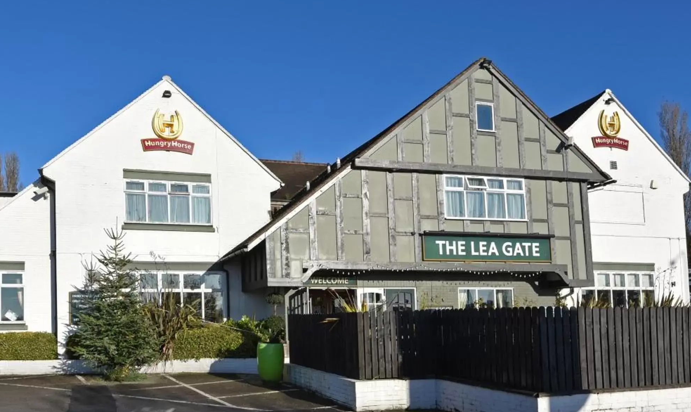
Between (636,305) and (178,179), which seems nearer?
(636,305)

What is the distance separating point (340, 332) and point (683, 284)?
732 inches

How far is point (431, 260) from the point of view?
20593 millimetres

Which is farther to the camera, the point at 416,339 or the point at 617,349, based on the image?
the point at 416,339

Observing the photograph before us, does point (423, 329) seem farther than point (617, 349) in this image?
Yes

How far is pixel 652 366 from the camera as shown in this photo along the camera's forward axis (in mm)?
11520

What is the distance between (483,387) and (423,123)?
10865 millimetres

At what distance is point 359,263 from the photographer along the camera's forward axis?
19738 millimetres

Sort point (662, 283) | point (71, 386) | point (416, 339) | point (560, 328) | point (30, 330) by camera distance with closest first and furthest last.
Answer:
point (560, 328) → point (416, 339) → point (71, 386) → point (30, 330) → point (662, 283)

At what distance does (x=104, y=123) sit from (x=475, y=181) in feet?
36.0

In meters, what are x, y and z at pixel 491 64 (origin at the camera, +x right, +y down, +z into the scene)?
(4.26, -4.13, 21.99)

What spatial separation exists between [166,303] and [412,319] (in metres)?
8.91

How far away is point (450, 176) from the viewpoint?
841 inches

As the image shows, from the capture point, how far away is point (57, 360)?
19.1m

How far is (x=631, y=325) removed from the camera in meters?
11.5

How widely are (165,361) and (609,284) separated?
52.4 feet

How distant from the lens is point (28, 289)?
2018 centimetres

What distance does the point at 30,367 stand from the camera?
18.9m

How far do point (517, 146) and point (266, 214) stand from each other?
7.82 meters

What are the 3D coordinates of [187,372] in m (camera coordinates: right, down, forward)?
(-4.33, 4.55, 19.29)

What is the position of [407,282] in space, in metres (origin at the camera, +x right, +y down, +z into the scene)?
(1.76, 2.18, 20.78)

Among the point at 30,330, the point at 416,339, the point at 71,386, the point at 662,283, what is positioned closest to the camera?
the point at 416,339

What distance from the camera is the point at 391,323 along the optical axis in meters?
13.1
